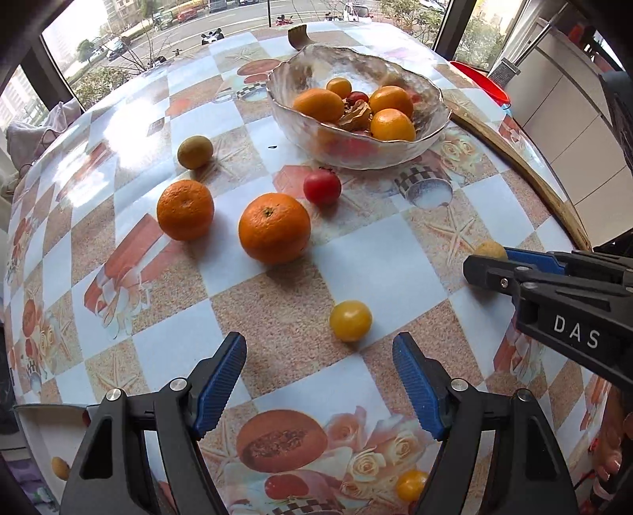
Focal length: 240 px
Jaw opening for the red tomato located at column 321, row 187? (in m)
~0.023 m
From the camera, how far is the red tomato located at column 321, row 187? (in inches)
~5.4 in
